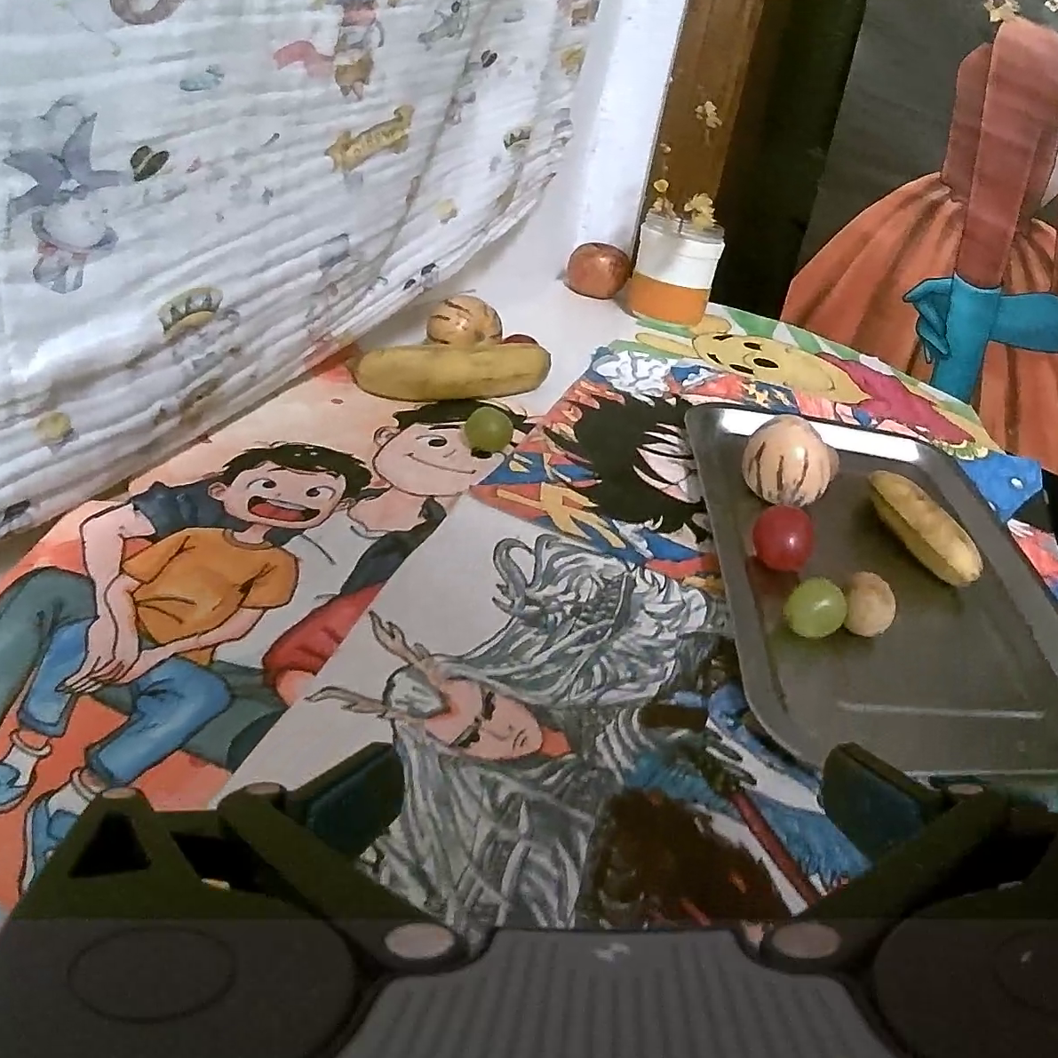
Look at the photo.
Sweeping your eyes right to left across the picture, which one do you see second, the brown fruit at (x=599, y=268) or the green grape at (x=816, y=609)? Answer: The brown fruit
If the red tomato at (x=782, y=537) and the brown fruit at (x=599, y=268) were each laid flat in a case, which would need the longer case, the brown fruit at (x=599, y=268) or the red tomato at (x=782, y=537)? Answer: The brown fruit
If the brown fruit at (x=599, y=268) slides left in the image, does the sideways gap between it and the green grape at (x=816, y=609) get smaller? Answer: No
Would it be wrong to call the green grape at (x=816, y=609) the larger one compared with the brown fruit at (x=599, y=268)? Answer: Yes
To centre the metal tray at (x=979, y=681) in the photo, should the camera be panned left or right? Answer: Right
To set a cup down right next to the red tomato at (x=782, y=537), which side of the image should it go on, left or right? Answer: Right
